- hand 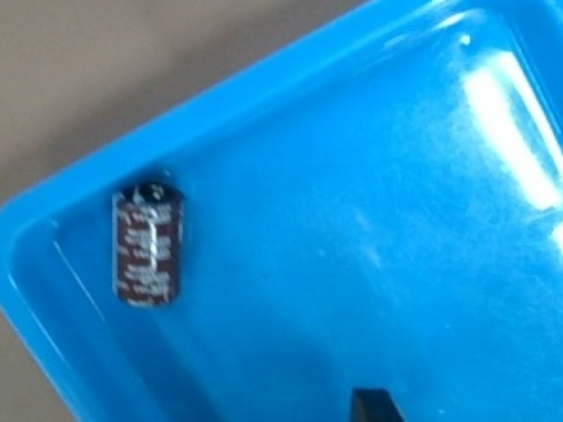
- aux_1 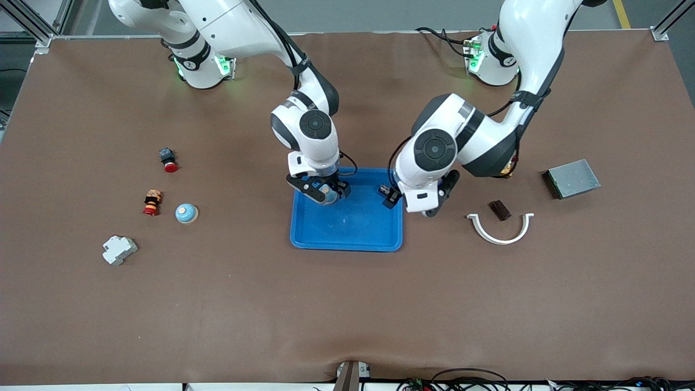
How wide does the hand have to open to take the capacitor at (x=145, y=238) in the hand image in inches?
about 1.1 in

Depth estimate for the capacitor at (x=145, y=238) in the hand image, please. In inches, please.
about 11.9 in

